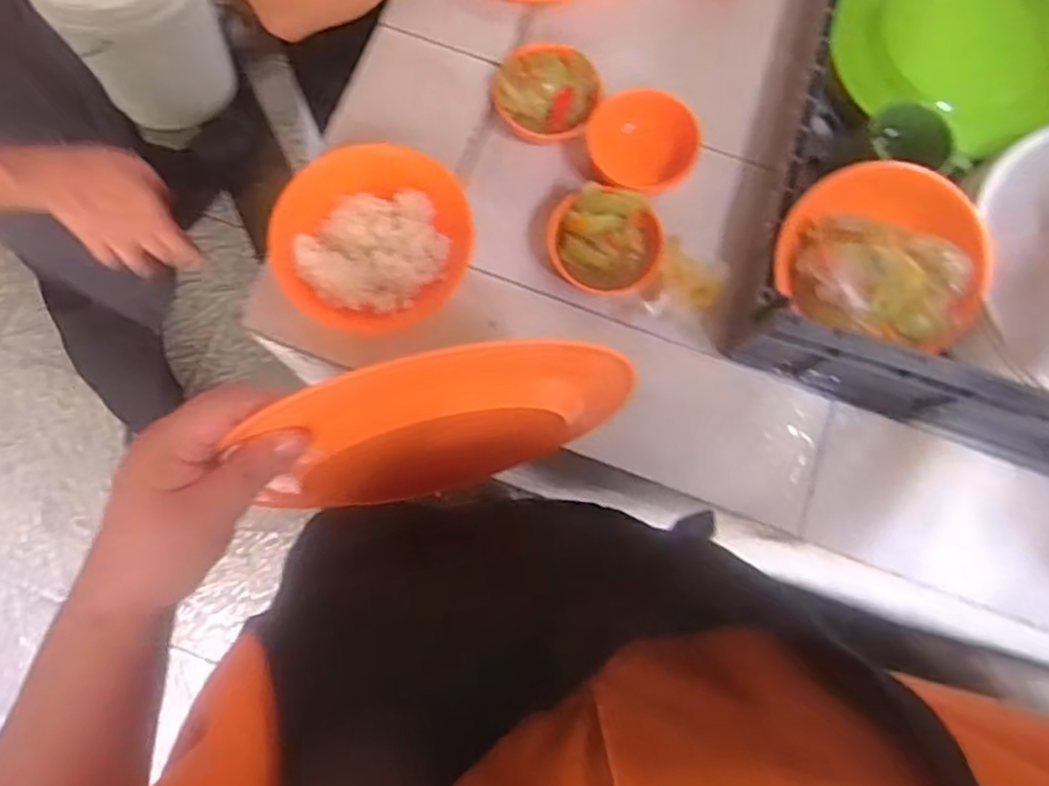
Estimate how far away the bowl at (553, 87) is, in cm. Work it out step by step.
Edges: (489, 93), (602, 93)
True size: about 11.3 cm
Size in pixels = 602 - 489 = 113 px
Focal length: about 710 px
Depth = focal length * true size / size in pixels = 710 * 11.3 / 113 = 71.0 cm
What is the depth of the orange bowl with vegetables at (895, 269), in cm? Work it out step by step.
Edges: (772, 257), (990, 257)
True size: about 19.0 cm
Size in pixels = 990 - 772 = 218 px
Depth = focal length * true size / size in pixels = 710 * 19.0 / 218 = 61.9 cm
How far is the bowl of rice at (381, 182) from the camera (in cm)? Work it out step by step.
Edges: (265, 239), (474, 238)
True size: about 18.4 cm
Size in pixels = sqrt((474 - 265)^2 + (239 - 238)^2) = 209 px
Depth = focal length * true size / size in pixels = 710 * 18.4 / 209 = 62.5 cm
